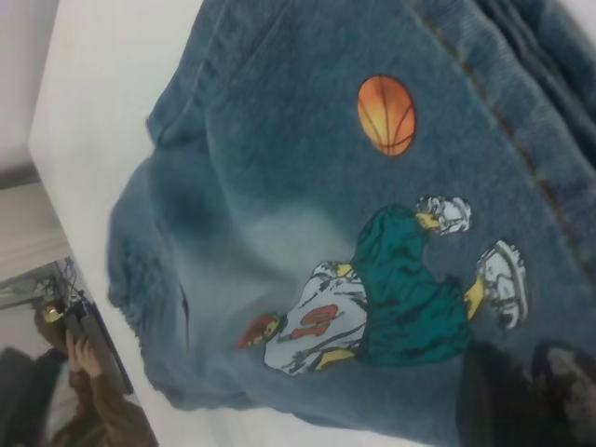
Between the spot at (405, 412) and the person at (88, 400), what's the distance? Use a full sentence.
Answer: As the crow flies, the spot at (405, 412) to the person at (88, 400) is 171.2 centimetres.
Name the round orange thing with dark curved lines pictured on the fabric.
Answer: A basketball
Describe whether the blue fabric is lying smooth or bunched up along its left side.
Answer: The blue fabric is bunched up and wrinkled along its left side.
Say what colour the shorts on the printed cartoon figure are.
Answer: Teal green
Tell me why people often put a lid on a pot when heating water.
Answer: A lid traps heat and steam, so the water boils sooner.
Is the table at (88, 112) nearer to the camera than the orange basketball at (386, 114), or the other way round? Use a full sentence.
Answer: When the orange basketball at (386, 114) and the table at (88, 112) are compared by distance to the camera, the closer is the orange basketball.
